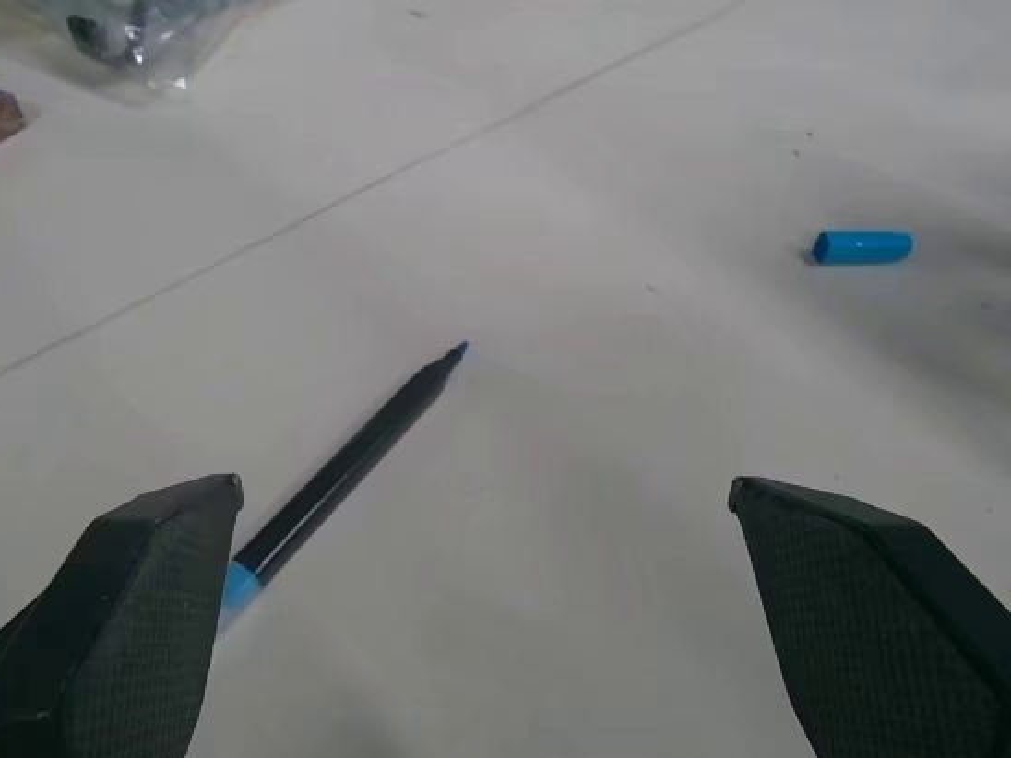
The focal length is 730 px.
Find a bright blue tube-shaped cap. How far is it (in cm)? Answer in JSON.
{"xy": [836, 248], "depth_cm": 25.4}
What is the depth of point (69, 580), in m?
0.066
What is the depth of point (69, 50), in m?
0.375
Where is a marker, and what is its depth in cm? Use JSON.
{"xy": [270, 548], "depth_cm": 18.9}
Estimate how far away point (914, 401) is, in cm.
21.9
